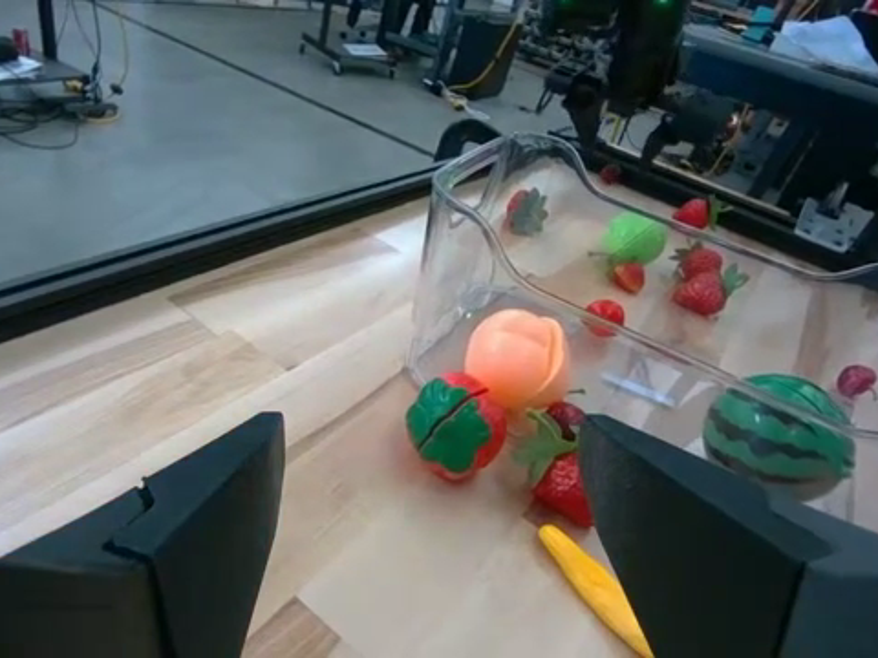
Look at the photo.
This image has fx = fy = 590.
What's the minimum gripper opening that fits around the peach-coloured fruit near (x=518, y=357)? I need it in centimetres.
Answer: Looks like 5.0 cm.
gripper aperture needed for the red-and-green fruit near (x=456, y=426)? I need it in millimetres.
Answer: 39 mm wide.
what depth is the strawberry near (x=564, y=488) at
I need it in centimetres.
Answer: That's 27.4 cm.
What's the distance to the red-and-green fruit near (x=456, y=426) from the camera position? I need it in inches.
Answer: It's 10.4 in away.
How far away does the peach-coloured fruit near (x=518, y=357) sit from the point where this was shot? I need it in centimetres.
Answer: About 27.5 cm.
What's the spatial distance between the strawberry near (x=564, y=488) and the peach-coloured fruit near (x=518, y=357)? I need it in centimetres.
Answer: Roughly 6.5 cm.
